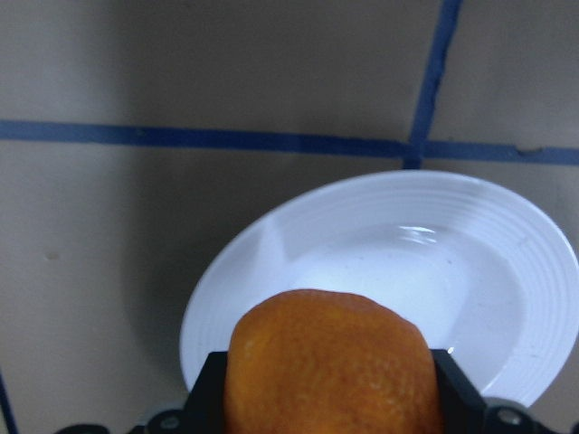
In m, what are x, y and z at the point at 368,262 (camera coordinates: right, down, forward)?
(0.040, 0.025, 0.224)

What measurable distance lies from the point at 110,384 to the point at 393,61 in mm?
249

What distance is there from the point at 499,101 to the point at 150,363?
0.243m

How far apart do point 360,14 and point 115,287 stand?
0.184m

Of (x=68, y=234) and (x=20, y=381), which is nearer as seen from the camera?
(x=68, y=234)

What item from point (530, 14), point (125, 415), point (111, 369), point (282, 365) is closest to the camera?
point (282, 365)

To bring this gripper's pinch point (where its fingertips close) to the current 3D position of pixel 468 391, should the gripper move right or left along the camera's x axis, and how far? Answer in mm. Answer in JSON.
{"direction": "right", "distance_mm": 36}

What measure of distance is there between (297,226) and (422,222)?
6.2 cm

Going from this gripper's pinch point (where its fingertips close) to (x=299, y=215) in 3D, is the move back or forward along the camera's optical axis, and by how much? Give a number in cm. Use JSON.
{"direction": "forward", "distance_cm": 3.8}

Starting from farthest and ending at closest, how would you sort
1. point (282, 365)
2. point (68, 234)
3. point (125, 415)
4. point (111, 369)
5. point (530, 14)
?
1. point (125, 415)
2. point (111, 369)
3. point (68, 234)
4. point (530, 14)
5. point (282, 365)

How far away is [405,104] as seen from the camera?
0.639ft

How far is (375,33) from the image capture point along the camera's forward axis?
0.179 meters

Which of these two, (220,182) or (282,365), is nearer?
(282,365)

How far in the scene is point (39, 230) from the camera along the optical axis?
210 mm

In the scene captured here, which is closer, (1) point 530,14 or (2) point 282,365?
(2) point 282,365

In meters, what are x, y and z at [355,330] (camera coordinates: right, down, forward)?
(0.018, 0.034, 0.125)

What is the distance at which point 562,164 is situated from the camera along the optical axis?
0.705ft

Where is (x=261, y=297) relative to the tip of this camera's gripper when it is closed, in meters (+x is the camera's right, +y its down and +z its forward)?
(-0.029, -0.015, 0.061)

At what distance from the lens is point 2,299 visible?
228mm

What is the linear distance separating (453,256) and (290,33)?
5.47 inches

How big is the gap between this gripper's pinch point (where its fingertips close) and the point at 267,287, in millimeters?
68

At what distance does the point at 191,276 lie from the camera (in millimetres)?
229

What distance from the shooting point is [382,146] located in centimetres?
20.4

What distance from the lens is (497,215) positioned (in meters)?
0.199

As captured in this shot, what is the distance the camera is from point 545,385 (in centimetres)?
26.0

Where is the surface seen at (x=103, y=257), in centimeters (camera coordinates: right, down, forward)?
(-10.0, 2.2, 21.9)

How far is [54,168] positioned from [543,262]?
248 millimetres
